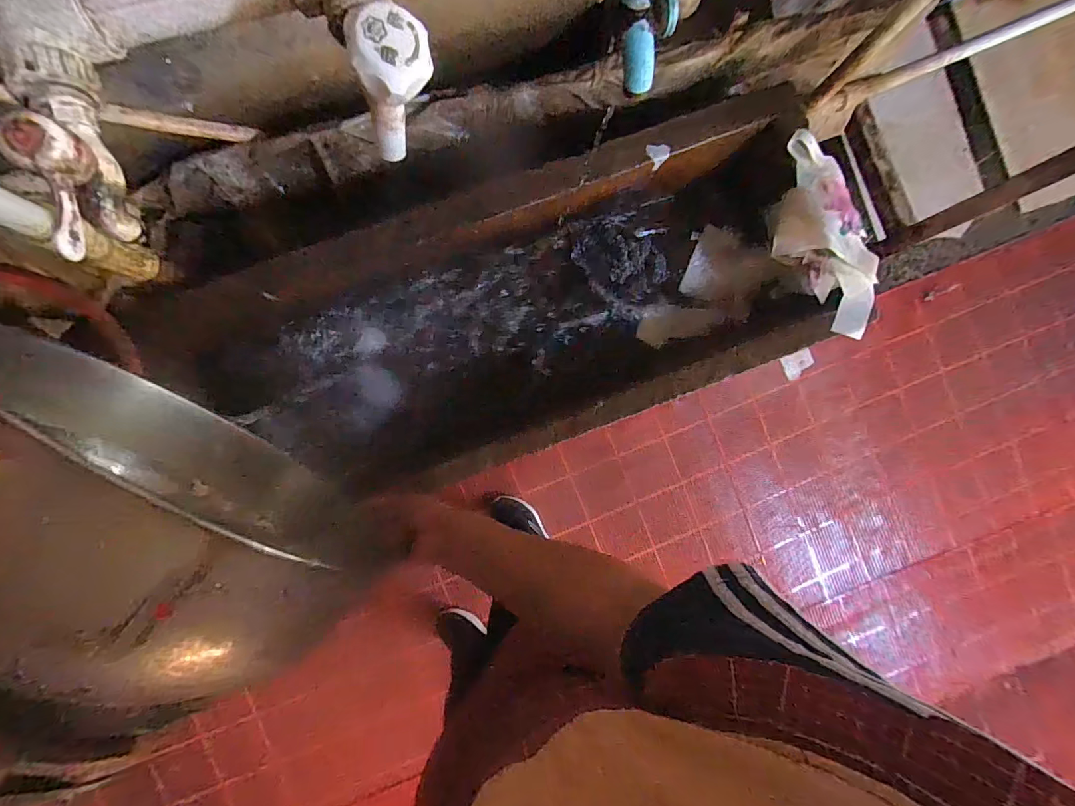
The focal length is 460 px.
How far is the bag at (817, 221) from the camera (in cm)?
70.6
